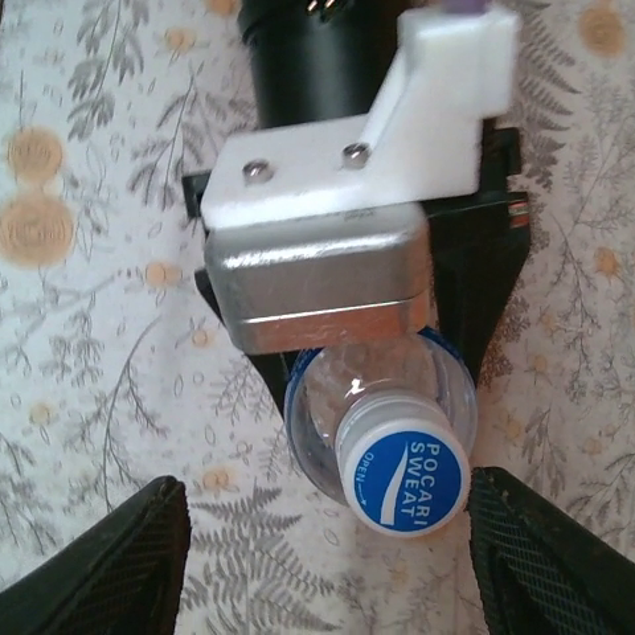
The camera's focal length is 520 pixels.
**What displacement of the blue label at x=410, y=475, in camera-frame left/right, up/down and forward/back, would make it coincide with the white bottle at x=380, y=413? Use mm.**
Left: 6 millimetres, up: 13 millimetres, forward: 4 millimetres

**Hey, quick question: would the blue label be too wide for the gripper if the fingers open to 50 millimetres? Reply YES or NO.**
NO

